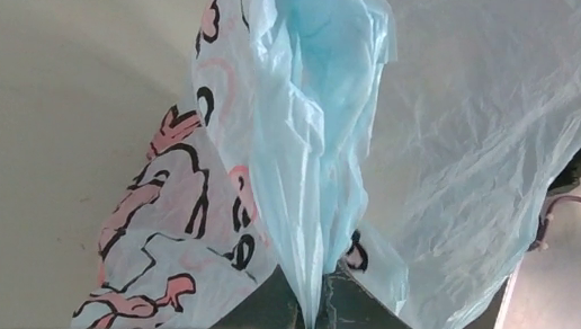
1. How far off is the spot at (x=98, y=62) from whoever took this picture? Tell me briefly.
In this image, the depth of the spot at (x=98, y=62) is roughly 44.4 centimeters.
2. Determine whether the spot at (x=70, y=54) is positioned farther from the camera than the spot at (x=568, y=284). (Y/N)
N
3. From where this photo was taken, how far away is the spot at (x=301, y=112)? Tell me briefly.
Looking through the camera, the spot at (x=301, y=112) is about 11.2 centimeters away.
